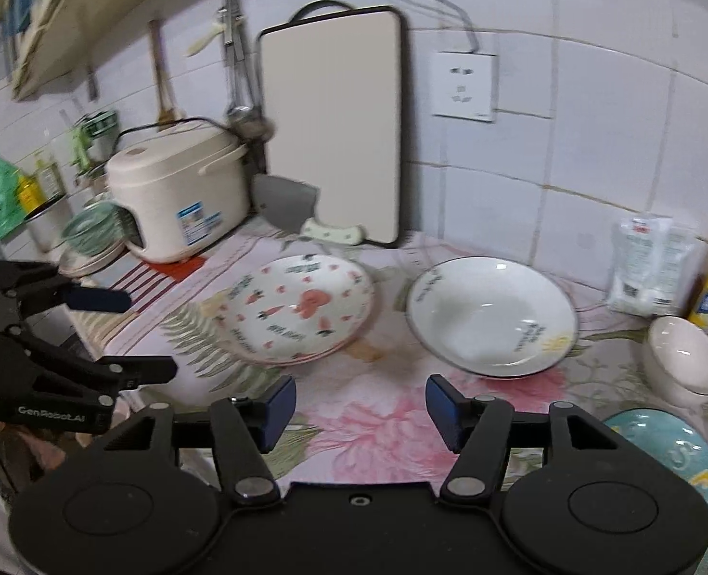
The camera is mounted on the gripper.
Is the distance from the camera to the spot at pixel [290, 96] greater than the distance to the spot at pixel [431, 308]? (Y/N) -> Y.
Of the two, the spot at pixel [433, 445] and the spot at pixel [341, 57], which is closest to the camera? -> The spot at pixel [433, 445].
How far is the spot at pixel [399, 166] from where the picture was taken in mm? -> 488 mm.
Work out how far the spot at pixel [464, 78] is from the camera's viewpoint. Answer in mm. -> 391 mm.
Using depth, how far is the spot at pixel [290, 96] from the spot at pixel [399, 166] in mm? -> 222 mm.
What's the depth to the spot at pixel [207, 381] in mm? -> 382 mm.
